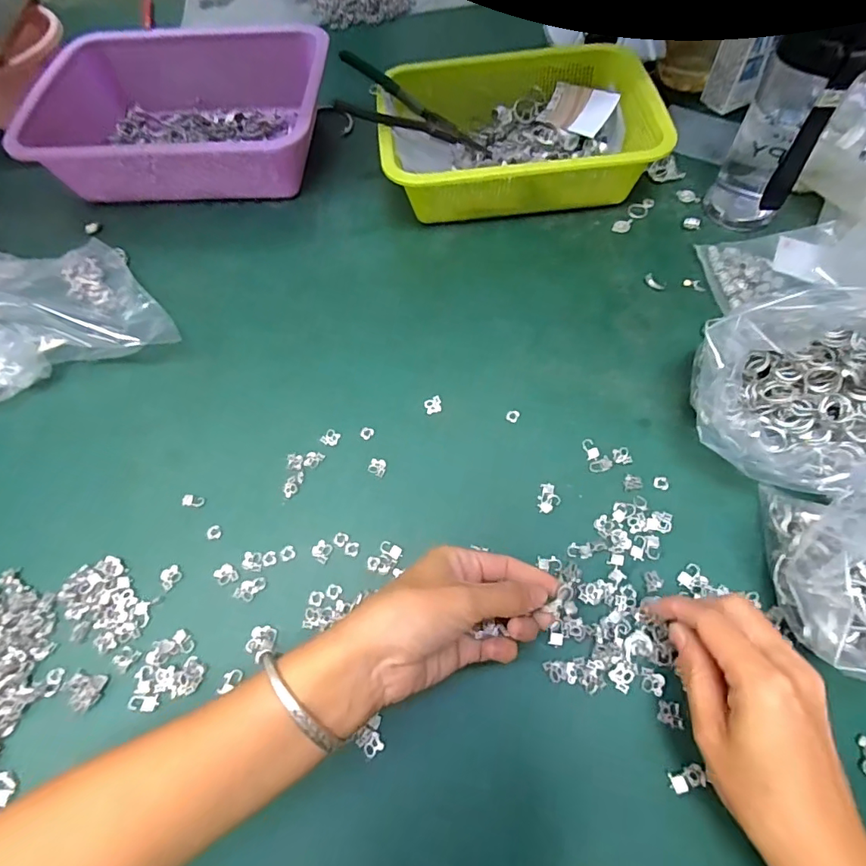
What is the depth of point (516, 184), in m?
0.49
